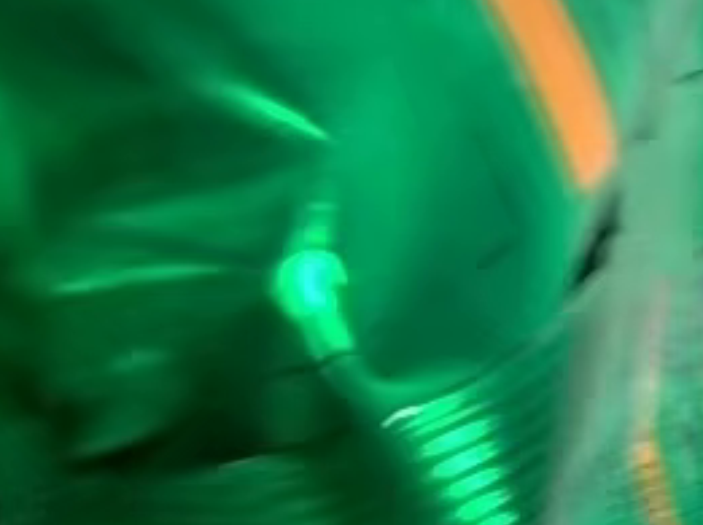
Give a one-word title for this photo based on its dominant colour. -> Green
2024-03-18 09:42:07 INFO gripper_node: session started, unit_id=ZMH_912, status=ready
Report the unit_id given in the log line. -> ZMH_912
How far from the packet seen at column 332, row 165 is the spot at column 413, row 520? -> 25 mm
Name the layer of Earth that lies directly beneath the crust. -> The mantle
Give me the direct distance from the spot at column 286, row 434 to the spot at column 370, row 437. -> 6 mm
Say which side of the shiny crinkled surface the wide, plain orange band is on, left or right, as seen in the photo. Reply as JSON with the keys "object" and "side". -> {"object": "orange band", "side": "right"}
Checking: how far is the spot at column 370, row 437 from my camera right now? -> 72 mm
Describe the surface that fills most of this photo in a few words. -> Shiny, creased, blurry green material
